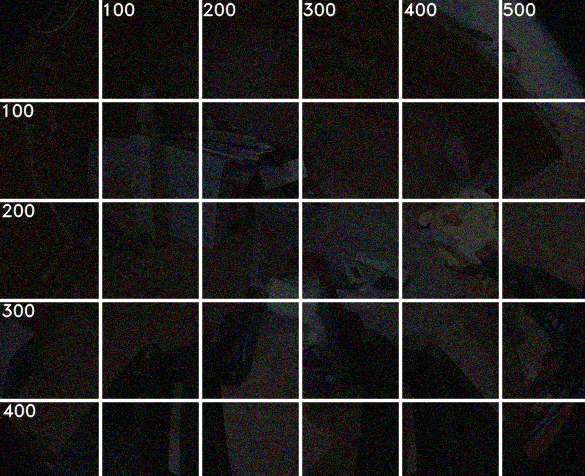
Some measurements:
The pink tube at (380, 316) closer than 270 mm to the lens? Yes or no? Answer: Yes
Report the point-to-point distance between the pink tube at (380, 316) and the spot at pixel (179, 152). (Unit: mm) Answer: 265 mm
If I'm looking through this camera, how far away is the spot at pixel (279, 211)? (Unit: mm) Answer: 310 mm
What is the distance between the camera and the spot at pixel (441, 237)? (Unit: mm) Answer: 357 mm
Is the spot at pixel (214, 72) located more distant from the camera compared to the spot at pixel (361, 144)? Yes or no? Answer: No
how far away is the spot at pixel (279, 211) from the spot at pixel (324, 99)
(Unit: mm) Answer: 218 mm
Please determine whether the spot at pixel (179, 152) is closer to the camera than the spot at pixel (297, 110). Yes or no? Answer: Yes
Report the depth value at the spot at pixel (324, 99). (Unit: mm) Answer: 336 mm
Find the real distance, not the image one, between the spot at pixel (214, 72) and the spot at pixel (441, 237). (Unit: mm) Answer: 508 mm
